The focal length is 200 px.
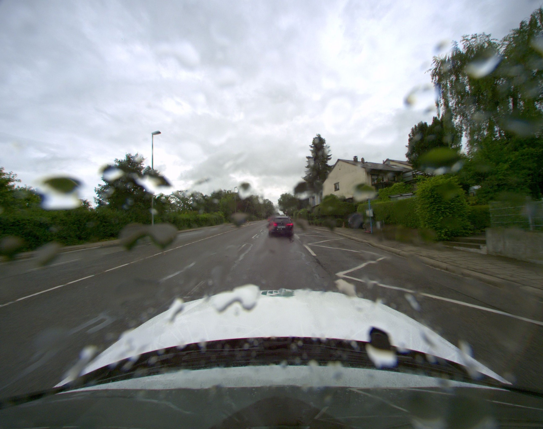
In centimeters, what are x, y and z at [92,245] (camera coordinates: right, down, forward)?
(-1184, 207, 1319)

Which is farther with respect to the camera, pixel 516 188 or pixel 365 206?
pixel 365 206

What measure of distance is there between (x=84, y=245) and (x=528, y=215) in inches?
835

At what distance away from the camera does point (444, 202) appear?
8.16 metres

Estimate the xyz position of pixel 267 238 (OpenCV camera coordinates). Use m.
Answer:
(-0.54, 1.72, 14.07)

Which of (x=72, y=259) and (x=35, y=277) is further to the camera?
(x=72, y=259)

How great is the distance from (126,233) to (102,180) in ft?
17.5

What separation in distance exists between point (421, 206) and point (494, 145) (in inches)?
253

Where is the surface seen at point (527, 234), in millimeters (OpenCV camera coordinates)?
(6609, 547, 5328)

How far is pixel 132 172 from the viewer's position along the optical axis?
19.0 metres

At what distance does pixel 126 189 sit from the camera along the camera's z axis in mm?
19143

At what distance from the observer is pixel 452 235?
324 inches

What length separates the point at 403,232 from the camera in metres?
10.7

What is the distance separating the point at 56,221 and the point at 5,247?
249cm

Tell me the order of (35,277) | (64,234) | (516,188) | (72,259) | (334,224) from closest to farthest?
1. (35,277)
2. (72,259)
3. (516,188)
4. (64,234)
5. (334,224)

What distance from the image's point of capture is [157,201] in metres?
24.6

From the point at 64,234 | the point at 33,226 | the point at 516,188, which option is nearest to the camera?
the point at 516,188

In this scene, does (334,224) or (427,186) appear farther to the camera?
(334,224)

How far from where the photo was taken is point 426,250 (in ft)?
23.5

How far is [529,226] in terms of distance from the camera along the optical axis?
211 inches

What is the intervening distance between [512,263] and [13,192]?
22.8 metres

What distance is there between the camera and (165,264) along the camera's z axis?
659cm

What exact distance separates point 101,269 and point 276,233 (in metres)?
9.78
